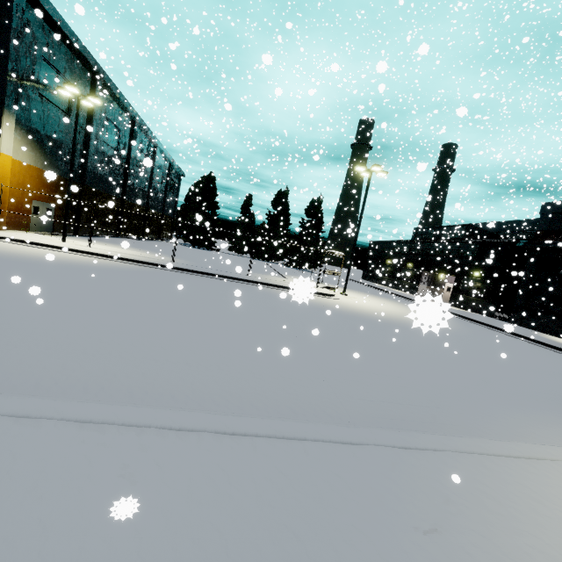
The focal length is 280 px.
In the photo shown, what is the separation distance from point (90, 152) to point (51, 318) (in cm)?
2818

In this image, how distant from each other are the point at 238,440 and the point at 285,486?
0.79 m

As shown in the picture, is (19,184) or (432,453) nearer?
(432,453)

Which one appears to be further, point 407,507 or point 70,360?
point 70,360

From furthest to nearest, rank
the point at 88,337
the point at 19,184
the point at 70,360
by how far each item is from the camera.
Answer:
the point at 19,184 → the point at 88,337 → the point at 70,360

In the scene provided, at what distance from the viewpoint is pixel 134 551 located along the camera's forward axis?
204cm

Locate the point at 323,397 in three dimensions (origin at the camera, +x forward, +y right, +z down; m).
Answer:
(5.43, 0.82, 2.25)

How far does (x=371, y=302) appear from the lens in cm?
2205

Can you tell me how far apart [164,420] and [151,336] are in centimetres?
372

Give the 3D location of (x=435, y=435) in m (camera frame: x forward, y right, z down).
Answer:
(4.30, 2.36, 2.36)

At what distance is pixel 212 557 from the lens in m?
2.10

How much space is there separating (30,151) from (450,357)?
1167 inches

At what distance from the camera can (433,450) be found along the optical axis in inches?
156

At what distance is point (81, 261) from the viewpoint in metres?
15.0

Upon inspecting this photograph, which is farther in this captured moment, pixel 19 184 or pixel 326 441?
pixel 19 184

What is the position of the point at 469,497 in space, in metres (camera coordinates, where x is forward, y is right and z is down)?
(3.21, 2.15, 2.47)

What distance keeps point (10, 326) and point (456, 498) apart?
8.14m

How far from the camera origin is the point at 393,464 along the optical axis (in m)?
3.49

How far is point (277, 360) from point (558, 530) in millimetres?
4919

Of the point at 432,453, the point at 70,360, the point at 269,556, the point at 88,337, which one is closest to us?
the point at 269,556

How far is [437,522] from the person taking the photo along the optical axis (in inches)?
110

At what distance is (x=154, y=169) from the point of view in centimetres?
4659

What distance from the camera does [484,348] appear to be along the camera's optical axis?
43.2 ft
